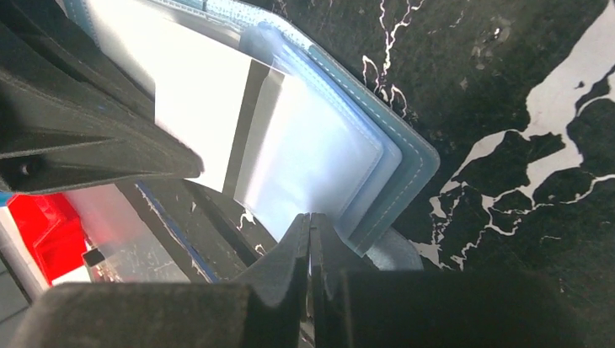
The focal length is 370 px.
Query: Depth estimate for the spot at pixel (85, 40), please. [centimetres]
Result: 15.0 centimetres
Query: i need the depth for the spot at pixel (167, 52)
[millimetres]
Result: 139 millimetres
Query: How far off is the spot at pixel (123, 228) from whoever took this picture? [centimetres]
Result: 45.7 centimetres
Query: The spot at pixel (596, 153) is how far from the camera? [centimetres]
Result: 8.1 centimetres
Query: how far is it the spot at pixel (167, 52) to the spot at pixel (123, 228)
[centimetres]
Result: 38.1 centimetres
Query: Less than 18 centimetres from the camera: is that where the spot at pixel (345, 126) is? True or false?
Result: true
